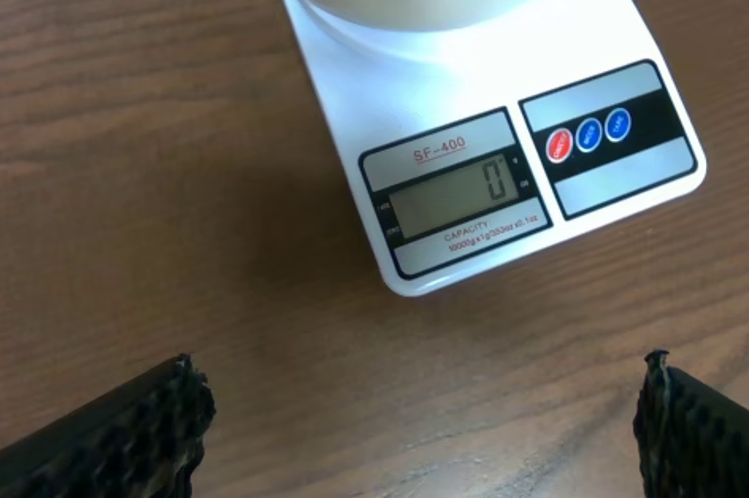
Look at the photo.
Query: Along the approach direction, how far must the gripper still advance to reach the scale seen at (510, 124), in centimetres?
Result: 14.5 cm.
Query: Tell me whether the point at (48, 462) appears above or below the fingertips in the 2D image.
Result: Below.
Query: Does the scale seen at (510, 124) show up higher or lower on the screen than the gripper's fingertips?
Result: Higher.
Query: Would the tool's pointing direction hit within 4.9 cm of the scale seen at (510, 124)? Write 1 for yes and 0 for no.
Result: 1
